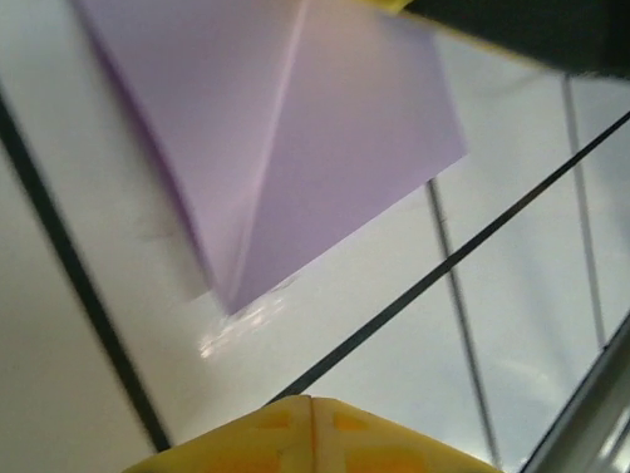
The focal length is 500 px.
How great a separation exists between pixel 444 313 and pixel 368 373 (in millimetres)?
37

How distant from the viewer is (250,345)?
0.362ft

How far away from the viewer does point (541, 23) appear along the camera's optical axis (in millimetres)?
87

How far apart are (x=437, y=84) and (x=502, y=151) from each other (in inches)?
1.67

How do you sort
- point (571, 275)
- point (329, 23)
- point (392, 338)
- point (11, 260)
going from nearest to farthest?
point (11, 260)
point (329, 23)
point (392, 338)
point (571, 275)

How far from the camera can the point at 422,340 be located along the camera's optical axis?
151 mm

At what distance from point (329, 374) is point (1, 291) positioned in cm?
7.7

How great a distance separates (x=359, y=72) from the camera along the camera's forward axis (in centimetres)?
12.9

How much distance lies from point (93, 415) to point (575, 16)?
0.110 metres

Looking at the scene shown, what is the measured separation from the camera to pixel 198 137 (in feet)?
0.329

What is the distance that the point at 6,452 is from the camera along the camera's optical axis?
7.9 centimetres

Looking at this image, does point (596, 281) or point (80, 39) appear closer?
point (80, 39)

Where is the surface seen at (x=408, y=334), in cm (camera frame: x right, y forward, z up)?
(2.8, 14.7, -2.9)

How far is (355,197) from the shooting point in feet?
0.427

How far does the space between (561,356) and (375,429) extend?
0.173 meters

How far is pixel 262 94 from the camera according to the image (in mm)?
110

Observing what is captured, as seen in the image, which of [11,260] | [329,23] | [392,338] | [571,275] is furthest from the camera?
[571,275]

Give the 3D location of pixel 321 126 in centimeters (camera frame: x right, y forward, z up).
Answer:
(0.2, 12.1, 2.7)

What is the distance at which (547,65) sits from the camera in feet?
0.297

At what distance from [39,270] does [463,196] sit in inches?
4.96

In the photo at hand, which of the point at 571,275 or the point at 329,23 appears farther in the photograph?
the point at 571,275

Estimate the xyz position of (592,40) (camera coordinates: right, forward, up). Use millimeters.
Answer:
(48, 87, 34)
